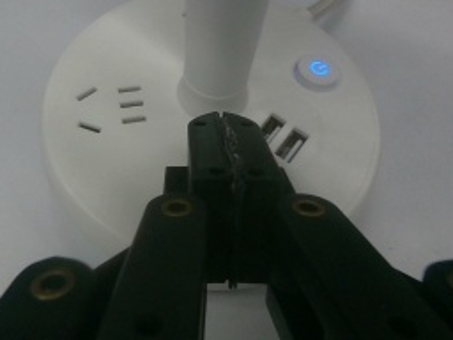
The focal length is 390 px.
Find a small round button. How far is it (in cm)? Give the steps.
Position in the image: (315, 69)
Edge pixels: (296, 73), (338, 73)
Span in pixels = 338 − 296 = 42 px
Physical span ≈ 1.5 cm
Distance = focal length × physical span ÷ span in pixels = 390 × 1.5 ÷ 42 = 13.9 cm
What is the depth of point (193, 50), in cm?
10.0
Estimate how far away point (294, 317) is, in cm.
6.6
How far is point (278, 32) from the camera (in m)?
0.152
